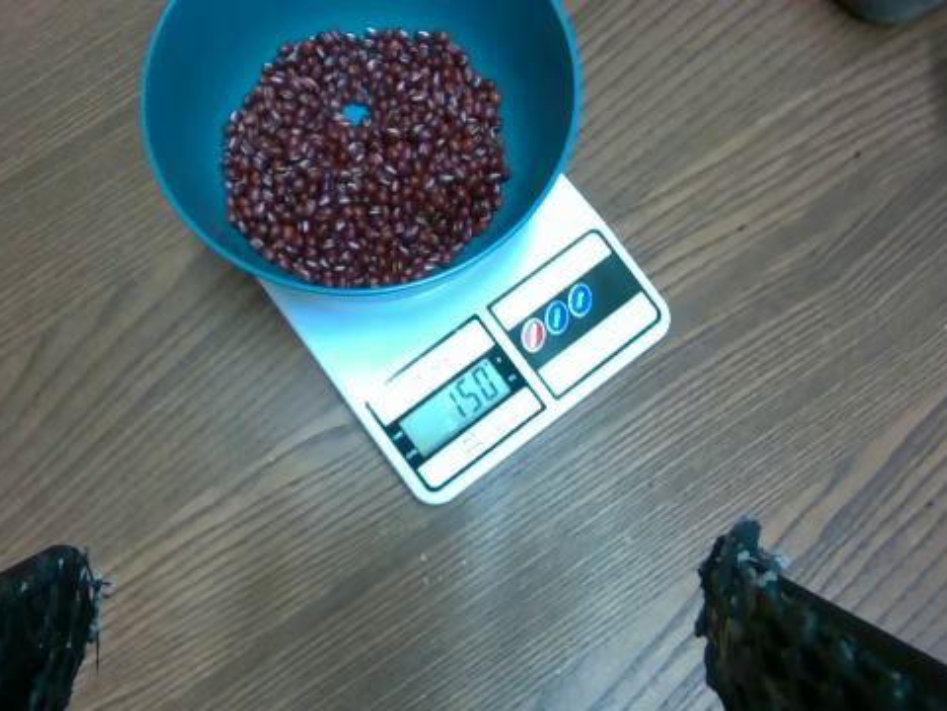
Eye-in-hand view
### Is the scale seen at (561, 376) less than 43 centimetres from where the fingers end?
yes

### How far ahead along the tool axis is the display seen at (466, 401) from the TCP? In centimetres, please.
19.2

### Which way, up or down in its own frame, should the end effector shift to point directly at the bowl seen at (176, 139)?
up

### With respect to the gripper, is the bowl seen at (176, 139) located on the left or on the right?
left

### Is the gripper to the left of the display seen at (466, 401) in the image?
yes

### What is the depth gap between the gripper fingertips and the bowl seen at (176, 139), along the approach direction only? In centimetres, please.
20.1

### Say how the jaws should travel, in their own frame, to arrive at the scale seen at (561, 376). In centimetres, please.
right 7.5, then down 7.0, then forward 19.9

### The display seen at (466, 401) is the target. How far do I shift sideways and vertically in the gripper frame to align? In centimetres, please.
right 2.9, then down 8.0

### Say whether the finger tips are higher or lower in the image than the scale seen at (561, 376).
lower

